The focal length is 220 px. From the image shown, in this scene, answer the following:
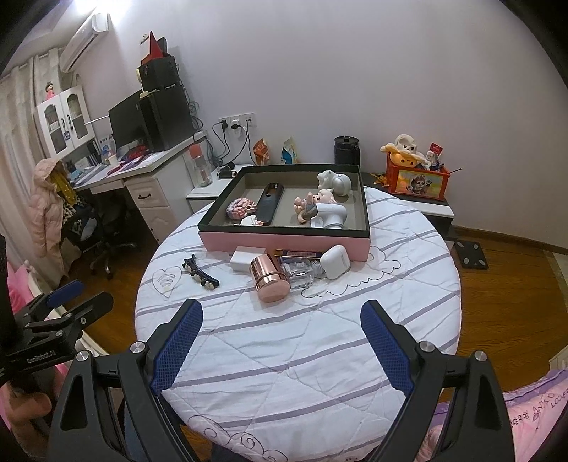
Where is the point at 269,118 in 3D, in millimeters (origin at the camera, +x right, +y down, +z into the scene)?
(-57, -726, 1127)

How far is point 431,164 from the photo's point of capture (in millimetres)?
881

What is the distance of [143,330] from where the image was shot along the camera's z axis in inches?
10.74

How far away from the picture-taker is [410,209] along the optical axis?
15.43 inches

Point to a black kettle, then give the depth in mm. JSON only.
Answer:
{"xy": [346, 149], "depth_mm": 997}

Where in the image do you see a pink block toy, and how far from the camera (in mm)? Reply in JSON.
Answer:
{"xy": [241, 208], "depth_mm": 424}

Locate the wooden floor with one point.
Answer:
(515,277)

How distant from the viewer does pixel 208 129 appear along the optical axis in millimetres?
1253

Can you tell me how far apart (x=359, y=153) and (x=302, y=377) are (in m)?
1.041

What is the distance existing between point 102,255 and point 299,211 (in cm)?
195.4

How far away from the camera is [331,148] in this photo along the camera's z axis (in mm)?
1153

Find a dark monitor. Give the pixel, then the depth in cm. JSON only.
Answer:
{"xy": [126, 121], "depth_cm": 113.8}

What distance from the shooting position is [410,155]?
79.6 centimetres

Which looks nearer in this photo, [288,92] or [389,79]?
[389,79]

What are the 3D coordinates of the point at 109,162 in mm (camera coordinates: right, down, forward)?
(-1496, -714, 1387)

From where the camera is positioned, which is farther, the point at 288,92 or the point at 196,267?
the point at 288,92

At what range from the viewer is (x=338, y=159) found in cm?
106.7

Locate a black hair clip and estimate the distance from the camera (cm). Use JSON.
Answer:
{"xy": [201, 275], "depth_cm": 33.0}

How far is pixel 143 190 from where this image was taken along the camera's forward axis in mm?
1020

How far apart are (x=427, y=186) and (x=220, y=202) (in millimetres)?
997

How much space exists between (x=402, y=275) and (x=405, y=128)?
1060mm

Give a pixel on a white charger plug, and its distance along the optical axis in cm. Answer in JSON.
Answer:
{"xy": [243, 263], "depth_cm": 32.9}

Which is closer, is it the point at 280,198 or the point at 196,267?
the point at 196,267
